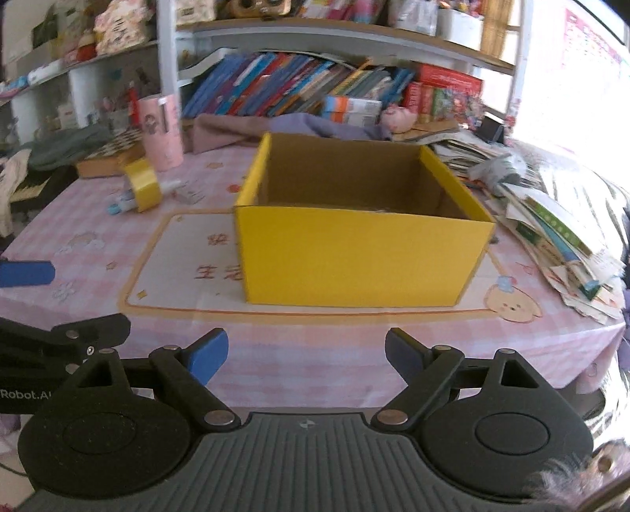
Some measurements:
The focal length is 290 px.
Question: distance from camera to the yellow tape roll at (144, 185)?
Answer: 40.3 centimetres

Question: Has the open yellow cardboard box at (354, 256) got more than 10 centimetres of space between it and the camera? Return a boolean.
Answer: true

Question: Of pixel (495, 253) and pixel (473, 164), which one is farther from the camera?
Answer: pixel (473, 164)

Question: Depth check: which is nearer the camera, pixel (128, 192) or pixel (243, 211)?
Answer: pixel (243, 211)

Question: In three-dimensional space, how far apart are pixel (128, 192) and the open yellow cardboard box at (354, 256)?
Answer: 38.9 centimetres

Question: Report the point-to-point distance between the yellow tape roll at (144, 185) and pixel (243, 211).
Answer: 27.3 centimetres

